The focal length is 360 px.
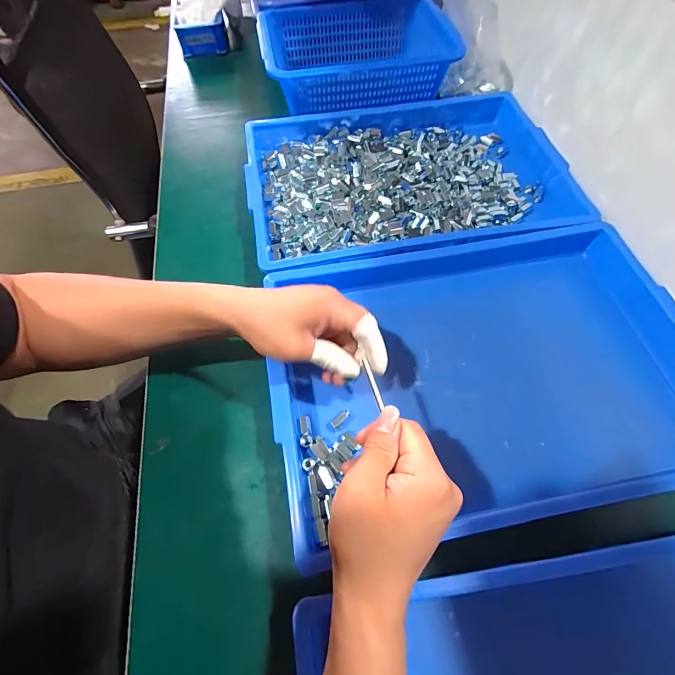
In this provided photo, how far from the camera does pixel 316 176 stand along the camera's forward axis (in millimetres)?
507

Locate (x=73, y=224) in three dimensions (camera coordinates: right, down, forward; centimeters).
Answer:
(-127.7, -54.8, 173.4)

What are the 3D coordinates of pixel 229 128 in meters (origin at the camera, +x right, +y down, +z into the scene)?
(-0.183, -0.353, 0.607)

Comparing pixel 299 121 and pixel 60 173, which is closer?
pixel 299 121

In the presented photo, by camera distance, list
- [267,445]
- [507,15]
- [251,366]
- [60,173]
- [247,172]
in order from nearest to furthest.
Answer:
[267,445] < [251,366] < [247,172] < [507,15] < [60,173]

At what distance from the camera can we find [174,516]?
0.332 metres

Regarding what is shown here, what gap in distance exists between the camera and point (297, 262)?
411mm

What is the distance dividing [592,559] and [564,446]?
4.16 inches

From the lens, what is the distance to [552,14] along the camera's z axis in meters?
0.464

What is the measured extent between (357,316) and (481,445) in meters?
0.180

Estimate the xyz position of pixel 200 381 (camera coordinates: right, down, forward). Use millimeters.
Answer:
(-151, 48, 393)

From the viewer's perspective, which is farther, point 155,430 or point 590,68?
point 590,68

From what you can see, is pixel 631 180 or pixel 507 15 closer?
pixel 631 180

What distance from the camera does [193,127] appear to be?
0.607m

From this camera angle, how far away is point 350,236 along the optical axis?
1.530ft

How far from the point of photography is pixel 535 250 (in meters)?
0.442

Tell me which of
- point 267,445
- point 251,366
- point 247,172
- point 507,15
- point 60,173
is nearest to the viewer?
point 267,445

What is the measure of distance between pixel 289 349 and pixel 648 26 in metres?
0.478

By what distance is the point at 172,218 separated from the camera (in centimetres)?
52.8

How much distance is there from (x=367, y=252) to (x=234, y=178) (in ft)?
0.863

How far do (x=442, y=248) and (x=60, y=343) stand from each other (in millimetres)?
401

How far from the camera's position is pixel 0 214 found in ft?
5.403

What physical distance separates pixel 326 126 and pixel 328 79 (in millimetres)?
65
